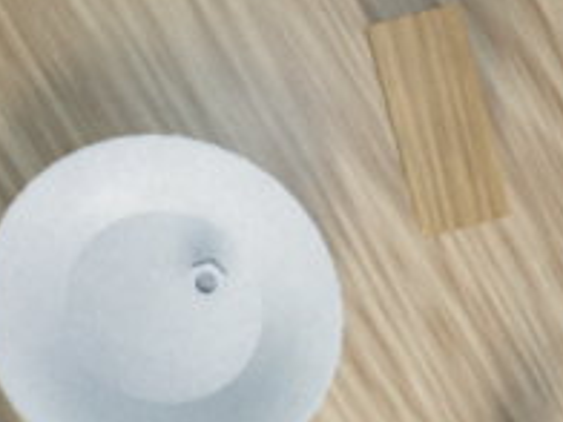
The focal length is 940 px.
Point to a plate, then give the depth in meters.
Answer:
(136, 322), 0.425 meters

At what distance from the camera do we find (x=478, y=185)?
0.371 meters

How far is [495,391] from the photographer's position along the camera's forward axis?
429mm

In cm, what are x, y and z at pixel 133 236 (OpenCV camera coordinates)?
(-6.6, 1.1, 41.7)

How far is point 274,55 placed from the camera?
1.325 feet

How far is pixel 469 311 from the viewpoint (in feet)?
1.384

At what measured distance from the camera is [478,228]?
414mm

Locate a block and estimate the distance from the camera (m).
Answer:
(438, 119), 0.367 m

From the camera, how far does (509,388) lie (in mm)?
428

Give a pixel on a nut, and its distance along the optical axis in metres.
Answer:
(208, 268), 0.410 metres

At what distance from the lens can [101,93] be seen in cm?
41.0

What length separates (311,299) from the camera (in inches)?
16.03
